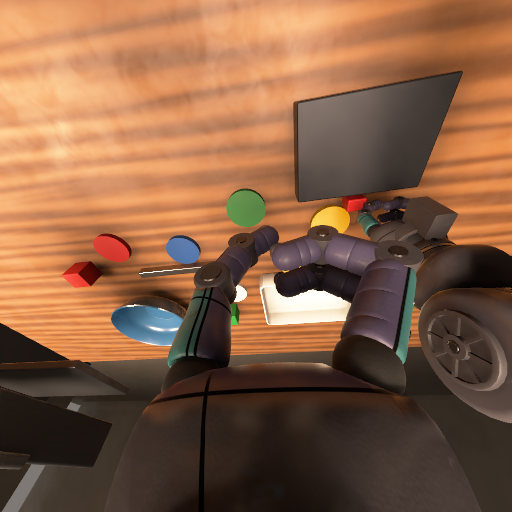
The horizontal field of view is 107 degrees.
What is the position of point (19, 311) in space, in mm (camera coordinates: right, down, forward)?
(-579, 136, 460)

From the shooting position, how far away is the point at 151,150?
0.23 meters

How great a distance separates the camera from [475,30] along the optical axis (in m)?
0.16

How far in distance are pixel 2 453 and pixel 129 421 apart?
16.497ft

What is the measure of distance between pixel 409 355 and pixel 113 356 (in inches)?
115.57

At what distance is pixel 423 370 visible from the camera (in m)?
2.52

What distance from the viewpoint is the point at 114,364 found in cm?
259.2

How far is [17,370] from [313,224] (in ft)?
1.24

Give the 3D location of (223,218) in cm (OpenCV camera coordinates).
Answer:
(-4.9, -5.7, 28.6)

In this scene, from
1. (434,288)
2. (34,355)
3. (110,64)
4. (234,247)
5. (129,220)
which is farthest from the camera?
(34,355)

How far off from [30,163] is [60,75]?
0.12 metres

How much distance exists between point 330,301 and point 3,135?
55.0cm

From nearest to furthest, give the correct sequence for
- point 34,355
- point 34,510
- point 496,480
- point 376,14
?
1. point 376,14
2. point 34,355
3. point 496,480
4. point 34,510

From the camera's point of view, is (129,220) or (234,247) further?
(129,220)

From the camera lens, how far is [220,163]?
0.24 metres

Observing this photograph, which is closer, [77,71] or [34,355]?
[77,71]

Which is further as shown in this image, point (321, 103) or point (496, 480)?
point (496, 480)

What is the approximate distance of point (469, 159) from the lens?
228mm

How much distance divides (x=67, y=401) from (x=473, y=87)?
5.73m

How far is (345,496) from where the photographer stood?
0.02 metres

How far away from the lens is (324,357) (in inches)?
91.25

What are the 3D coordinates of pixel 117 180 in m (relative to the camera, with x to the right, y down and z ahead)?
(-0.186, -0.101, 0.253)

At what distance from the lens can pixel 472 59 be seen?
0.17m
